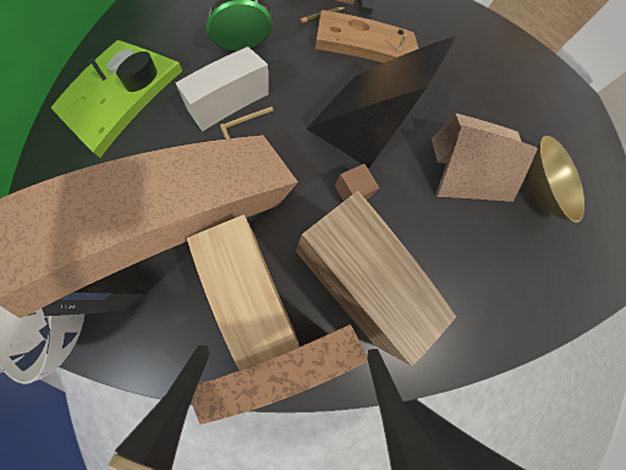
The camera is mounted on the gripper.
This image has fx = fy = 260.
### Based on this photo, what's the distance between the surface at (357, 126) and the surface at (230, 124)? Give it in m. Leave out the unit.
0.136

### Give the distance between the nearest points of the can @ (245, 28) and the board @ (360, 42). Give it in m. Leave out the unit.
0.063

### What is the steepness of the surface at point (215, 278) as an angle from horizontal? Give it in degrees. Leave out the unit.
0

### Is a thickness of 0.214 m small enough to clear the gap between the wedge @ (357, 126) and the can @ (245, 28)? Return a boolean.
False

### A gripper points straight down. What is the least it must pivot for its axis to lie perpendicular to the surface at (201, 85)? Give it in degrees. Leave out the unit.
0

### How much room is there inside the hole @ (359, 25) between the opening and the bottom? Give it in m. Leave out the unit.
0.012

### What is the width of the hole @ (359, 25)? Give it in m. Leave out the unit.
0.034

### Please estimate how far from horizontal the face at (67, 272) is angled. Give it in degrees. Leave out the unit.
89

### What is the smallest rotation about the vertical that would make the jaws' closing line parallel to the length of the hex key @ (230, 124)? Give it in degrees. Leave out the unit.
26

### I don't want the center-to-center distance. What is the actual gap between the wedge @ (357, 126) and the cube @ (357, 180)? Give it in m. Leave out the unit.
0.016

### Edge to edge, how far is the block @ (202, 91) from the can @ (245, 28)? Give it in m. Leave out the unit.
0.054

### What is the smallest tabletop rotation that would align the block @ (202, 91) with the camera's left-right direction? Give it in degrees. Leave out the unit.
38

